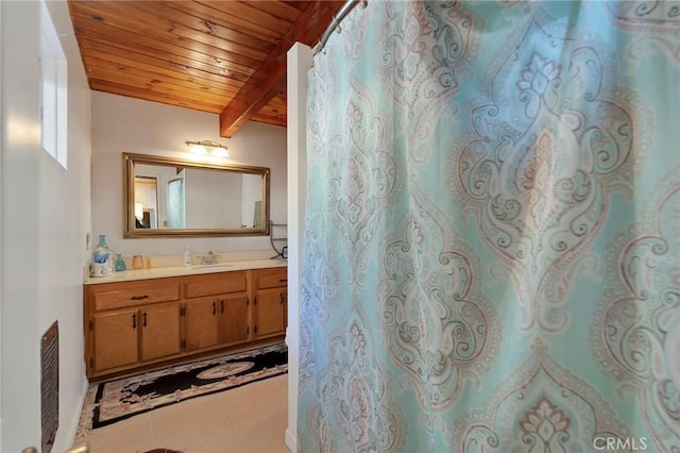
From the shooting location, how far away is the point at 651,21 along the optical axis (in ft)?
1.62

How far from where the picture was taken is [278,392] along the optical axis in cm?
220

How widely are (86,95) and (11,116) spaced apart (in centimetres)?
259

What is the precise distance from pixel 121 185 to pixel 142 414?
200 cm

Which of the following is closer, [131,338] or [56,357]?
[56,357]

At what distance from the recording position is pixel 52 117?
149 cm

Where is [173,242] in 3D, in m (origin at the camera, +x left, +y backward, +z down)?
(1.73, -3.03, 0.17)

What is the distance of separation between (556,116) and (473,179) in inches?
7.9

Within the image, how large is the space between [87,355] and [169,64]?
2.32 meters

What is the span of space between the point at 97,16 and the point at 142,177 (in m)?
1.46

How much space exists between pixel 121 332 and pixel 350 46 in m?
2.66

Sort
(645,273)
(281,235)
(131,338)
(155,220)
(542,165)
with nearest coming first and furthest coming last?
(645,273)
(542,165)
(131,338)
(155,220)
(281,235)

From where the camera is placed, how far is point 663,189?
1.61 feet

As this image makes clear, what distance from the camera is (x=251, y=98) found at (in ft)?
8.13

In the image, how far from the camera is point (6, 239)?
468 millimetres

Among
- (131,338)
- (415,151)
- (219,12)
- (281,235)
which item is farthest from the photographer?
(281,235)

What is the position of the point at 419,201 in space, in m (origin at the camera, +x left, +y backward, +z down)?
(-0.22, -0.81, -0.07)

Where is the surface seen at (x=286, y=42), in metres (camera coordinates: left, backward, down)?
(0.36, -1.93, -1.22)

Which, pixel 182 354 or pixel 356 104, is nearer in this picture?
pixel 356 104

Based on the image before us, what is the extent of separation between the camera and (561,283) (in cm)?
58

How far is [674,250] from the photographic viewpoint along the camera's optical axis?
49cm

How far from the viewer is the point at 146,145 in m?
2.90
